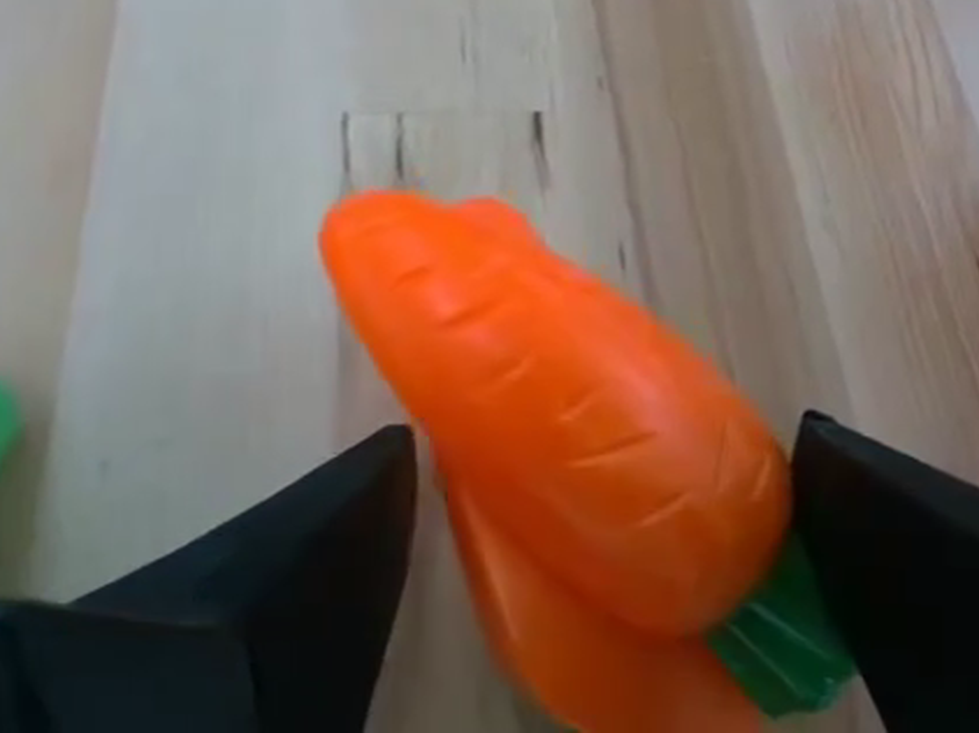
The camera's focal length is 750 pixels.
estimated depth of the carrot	8.6 cm
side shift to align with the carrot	0.5 cm left
